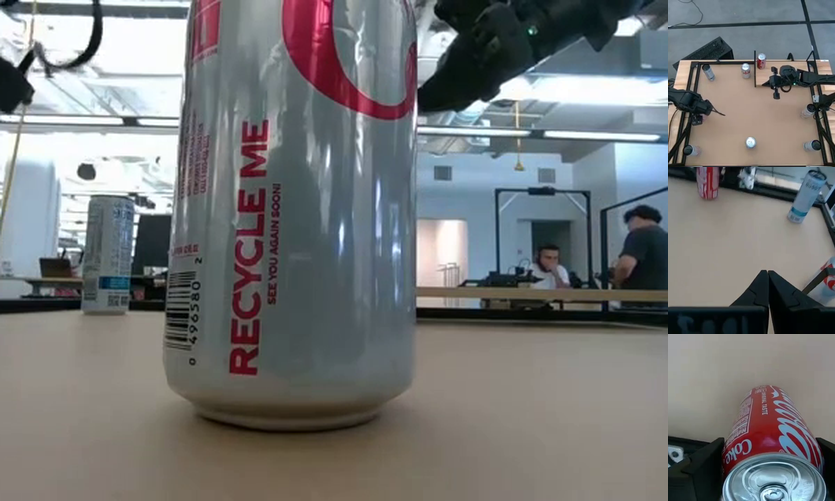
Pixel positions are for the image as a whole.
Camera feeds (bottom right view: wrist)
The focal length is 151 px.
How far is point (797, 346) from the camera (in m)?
0.160
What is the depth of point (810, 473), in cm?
7.5
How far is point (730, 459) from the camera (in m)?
0.074
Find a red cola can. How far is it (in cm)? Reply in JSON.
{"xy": [771, 449], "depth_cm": 7.4}
